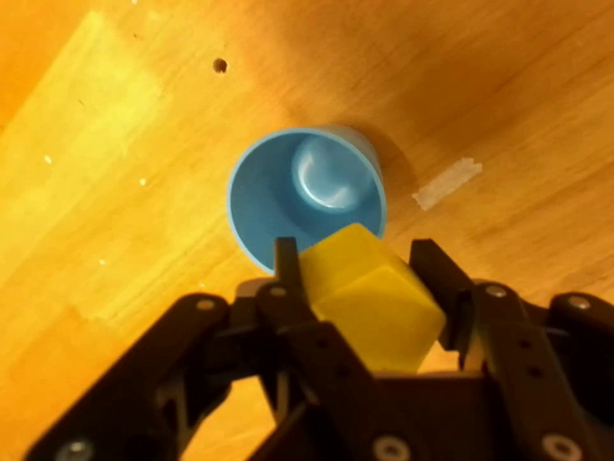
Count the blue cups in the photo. One
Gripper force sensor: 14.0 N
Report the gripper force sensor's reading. The gripper force sensor reads 14.0 N.
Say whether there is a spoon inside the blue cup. No, there isn't.
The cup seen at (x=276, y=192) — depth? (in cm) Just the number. 27.4
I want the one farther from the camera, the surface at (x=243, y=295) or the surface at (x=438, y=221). surface at (x=438, y=221)
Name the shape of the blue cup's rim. Round
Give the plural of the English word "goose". Geese
